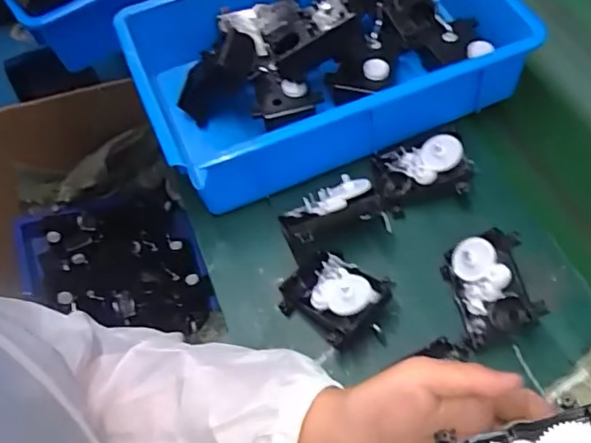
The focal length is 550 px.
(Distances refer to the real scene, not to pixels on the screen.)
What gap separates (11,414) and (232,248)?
12.04 inches

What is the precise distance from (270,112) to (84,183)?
0.731 m

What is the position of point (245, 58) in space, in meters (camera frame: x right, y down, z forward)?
(-0.056, -0.187, 0.662)

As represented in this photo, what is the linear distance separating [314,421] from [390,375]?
0.194 ft

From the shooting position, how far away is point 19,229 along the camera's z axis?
50.74 inches

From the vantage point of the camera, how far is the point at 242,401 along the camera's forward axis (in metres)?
0.340

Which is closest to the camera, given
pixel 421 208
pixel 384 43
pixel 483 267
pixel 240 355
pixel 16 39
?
pixel 240 355

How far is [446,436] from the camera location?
31.1 cm

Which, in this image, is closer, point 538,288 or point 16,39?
point 538,288

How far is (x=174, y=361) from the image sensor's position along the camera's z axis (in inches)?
15.07

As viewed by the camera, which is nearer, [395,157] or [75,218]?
[395,157]

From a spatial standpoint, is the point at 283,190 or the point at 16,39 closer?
the point at 283,190

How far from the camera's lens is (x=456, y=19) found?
2.224 ft

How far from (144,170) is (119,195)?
0.084 metres

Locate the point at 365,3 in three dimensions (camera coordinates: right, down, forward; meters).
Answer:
(0.086, -0.263, 0.681)

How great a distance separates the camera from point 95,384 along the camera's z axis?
1.347 ft

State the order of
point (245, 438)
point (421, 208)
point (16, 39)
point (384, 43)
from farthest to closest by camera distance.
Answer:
point (16, 39) > point (384, 43) > point (421, 208) > point (245, 438)

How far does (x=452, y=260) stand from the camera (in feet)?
1.684

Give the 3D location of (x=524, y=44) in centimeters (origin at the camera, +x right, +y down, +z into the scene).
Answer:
(23.7, -18.2, 56.0)

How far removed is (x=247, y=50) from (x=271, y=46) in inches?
1.13

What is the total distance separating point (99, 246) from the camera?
1.282 metres

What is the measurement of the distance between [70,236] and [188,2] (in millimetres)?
741

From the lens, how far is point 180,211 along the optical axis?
1380mm
